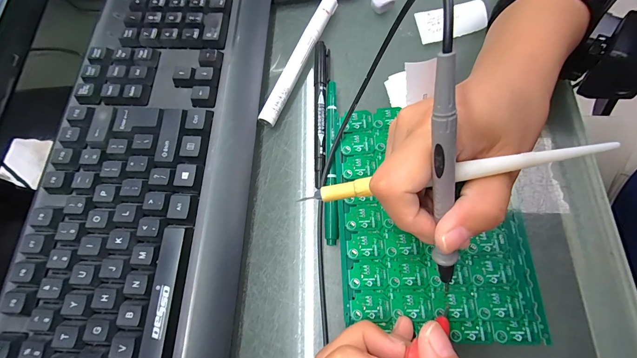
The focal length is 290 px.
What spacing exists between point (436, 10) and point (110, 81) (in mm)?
296

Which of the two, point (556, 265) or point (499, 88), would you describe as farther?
point (556, 265)

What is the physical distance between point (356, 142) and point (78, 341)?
23.0 cm

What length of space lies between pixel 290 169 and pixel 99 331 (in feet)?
0.56

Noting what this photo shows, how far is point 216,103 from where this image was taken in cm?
25.0

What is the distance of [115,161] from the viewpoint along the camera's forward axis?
0.740ft

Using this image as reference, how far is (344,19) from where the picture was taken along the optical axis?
0.29m

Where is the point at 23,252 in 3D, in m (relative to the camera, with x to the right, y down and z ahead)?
(-0.208, 0.052, 0.206)

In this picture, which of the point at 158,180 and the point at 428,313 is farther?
the point at 158,180

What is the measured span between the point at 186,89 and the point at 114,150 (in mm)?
76

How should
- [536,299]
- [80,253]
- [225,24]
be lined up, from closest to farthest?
1. [536,299]
2. [80,253]
3. [225,24]

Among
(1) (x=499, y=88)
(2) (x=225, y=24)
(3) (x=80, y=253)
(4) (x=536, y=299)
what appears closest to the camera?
(1) (x=499, y=88)

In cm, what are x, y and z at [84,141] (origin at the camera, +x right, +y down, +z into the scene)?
(-18.6, -3.0, 23.3)

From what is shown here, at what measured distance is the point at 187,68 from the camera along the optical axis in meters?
0.25

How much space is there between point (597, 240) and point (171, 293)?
0.960ft

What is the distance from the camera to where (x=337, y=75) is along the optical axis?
27.0cm

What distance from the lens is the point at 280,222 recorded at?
0.761 ft

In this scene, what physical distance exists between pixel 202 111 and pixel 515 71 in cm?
21.9

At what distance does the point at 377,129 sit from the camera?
0.749ft

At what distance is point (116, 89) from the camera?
246 mm

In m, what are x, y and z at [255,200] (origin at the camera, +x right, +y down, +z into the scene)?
(-0.052, 0.018, 0.242)

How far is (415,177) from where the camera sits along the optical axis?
5.26 inches

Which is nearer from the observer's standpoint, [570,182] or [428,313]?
[428,313]
